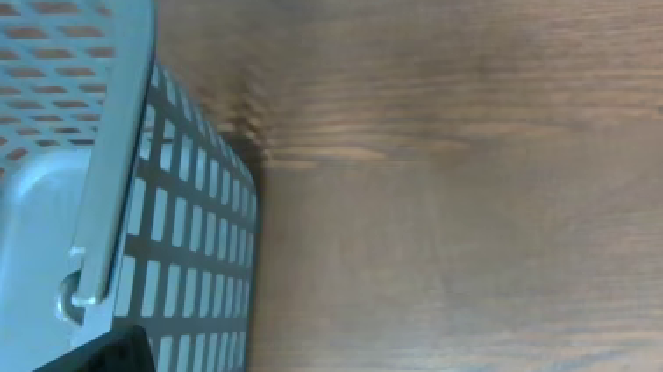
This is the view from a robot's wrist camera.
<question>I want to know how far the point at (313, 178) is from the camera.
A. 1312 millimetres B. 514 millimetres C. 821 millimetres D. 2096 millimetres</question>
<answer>B.</answer>
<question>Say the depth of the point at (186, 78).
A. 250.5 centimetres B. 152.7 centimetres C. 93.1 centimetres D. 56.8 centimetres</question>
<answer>D.</answer>
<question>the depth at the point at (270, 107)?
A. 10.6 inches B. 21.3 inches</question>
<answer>B.</answer>
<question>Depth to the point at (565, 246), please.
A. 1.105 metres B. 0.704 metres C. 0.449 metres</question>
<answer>C.</answer>
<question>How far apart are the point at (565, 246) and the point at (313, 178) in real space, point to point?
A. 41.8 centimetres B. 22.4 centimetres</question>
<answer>B.</answer>
